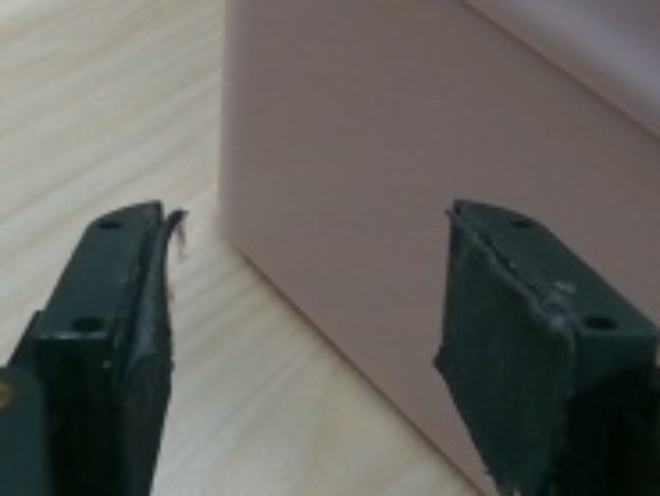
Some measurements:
Depth of point (426, 351) from the viewer?
[1] 0.190 m
[2] 0.124 m
Answer: 1
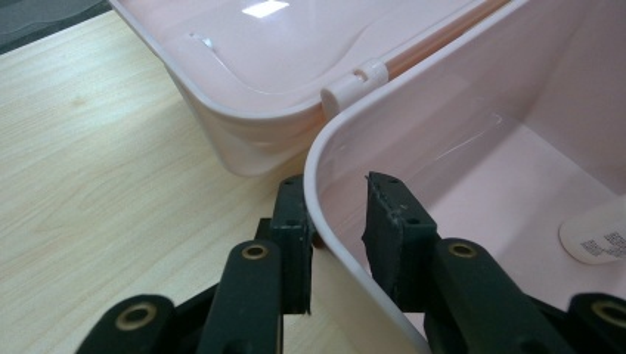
Depth of point (541, 137) from the viewer?
[1] 0.066 m
[2] 0.476 m
[3] 0.127 m
[4] 0.246 m
Answer: 4
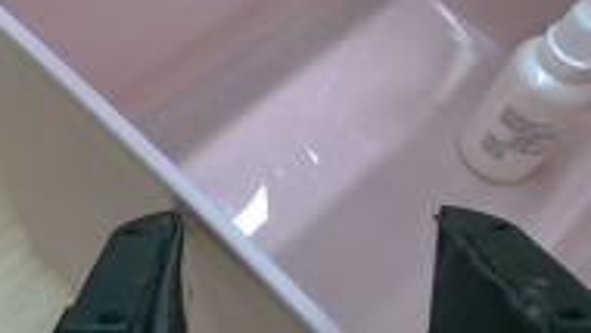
Depth of point (85, 312) from the viewer?
[1] 0.049 m
[2] 0.072 m
[3] 0.156 m
[4] 0.106 m
Answer: 2
